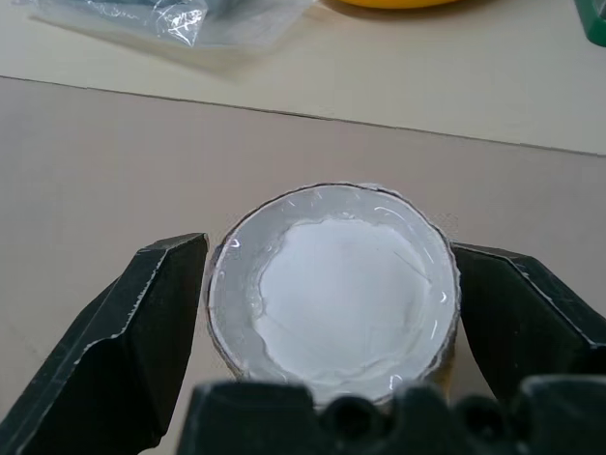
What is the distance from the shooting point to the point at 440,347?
0.073 m

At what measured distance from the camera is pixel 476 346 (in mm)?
84

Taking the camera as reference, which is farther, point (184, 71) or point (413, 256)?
point (184, 71)

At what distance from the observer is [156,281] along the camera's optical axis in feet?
0.224

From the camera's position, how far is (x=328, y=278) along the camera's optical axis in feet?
0.277

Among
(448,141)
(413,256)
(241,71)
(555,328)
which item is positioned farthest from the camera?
(241,71)

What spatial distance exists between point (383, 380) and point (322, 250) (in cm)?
3.1

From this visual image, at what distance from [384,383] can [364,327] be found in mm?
11

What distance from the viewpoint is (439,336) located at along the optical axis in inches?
2.92

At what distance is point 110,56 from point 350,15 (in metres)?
0.199

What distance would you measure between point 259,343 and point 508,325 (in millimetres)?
48

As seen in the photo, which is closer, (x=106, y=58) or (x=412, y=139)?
(x=412, y=139)

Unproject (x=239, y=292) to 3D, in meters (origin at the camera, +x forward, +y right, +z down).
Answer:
(0.082, -0.014, 0.014)

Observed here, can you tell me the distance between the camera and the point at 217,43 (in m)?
0.287

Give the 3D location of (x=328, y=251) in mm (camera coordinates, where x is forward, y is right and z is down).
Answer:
(88, 6, 6)

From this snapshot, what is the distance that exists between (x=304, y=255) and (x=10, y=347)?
15.4 cm

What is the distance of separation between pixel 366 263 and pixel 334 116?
0.159 meters

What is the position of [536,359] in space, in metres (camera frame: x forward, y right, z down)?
(0.065, 0.040, 0.023)

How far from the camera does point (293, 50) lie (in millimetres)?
278

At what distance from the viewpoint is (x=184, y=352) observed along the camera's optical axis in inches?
3.20

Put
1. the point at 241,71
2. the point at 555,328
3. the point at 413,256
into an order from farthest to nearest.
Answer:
the point at 241,71 → the point at 413,256 → the point at 555,328

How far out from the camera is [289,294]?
0.272 ft

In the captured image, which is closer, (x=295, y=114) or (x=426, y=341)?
(x=426, y=341)
